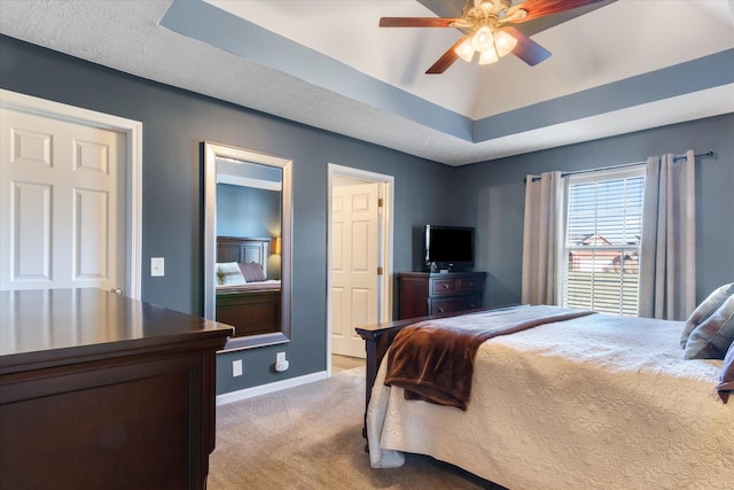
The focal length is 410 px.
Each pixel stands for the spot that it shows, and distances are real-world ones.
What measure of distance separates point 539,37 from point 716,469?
3.06 metres

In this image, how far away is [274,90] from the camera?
284 cm

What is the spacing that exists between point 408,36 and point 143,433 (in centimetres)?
304

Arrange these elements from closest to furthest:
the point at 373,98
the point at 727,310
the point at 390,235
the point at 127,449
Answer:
1. the point at 127,449
2. the point at 727,310
3. the point at 373,98
4. the point at 390,235

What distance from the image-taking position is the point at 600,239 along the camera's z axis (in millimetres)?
4016

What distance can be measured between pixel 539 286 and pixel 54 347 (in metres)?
4.25

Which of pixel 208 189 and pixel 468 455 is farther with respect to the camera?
pixel 208 189

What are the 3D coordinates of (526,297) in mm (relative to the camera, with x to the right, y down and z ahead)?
(1704, 562, 4336)

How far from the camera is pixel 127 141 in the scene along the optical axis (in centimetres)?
267

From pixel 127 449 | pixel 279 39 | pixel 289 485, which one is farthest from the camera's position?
pixel 279 39

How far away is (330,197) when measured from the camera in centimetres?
380

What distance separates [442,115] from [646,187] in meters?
1.91

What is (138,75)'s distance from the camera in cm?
264

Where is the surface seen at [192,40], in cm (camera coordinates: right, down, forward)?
(-95, -111, 221)

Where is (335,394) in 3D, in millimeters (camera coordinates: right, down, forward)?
(-256, 1208, 3299)

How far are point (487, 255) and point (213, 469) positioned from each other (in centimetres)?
366

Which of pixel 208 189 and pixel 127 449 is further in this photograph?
pixel 208 189

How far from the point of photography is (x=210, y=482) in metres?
1.99

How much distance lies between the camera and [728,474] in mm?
1288

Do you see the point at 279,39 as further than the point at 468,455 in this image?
Yes

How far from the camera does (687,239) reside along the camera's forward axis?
11.1 ft

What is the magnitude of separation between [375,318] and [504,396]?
2593mm

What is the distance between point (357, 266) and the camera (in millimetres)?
4543
